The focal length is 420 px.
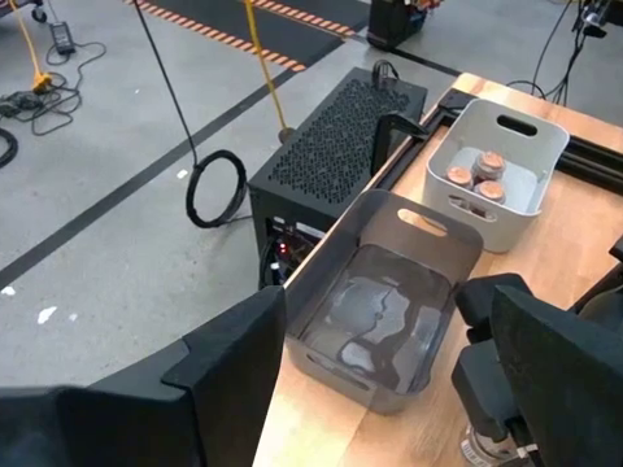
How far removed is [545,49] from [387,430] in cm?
279.6

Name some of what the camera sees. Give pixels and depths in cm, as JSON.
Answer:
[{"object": "dark grey bin", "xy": [383, 299], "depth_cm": 45.6}, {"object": "light grey bin", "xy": [488, 175], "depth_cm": 51.7}]

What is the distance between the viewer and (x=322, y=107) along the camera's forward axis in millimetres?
1151

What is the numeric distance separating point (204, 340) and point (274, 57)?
101.29 inches

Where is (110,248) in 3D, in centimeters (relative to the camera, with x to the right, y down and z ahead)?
(-71.2, 5.4, 156.6)

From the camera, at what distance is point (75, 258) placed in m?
1.537

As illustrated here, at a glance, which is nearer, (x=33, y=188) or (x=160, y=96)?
(x=33, y=188)

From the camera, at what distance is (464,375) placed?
25.1cm

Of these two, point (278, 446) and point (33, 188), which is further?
point (33, 188)

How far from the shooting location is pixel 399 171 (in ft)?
1.852

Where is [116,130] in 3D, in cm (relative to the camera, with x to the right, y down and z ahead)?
(-89.2, -47.3, 201.4)

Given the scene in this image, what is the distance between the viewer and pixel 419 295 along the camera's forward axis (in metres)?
0.458

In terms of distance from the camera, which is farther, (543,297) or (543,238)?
(543,238)

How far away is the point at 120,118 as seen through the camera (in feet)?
6.803

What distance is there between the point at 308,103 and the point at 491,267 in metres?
1.839

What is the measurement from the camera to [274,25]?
2.678m

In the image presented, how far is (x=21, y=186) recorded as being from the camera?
1.777 meters

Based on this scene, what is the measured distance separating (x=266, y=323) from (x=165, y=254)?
5.062 ft
